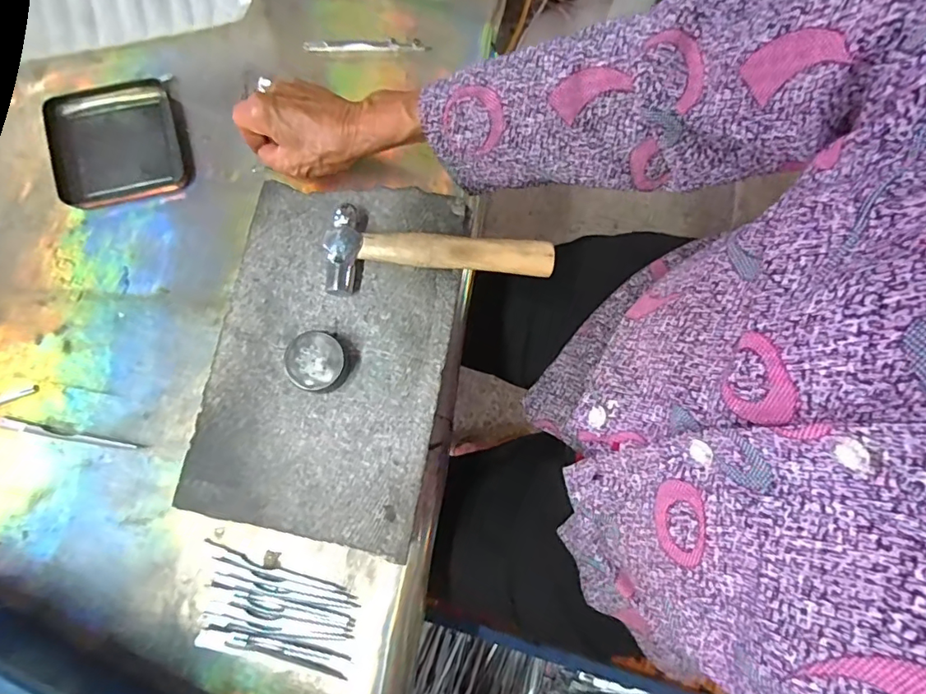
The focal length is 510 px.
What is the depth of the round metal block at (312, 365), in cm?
32.7
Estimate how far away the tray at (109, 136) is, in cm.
42.0
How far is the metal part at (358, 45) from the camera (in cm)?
44.4
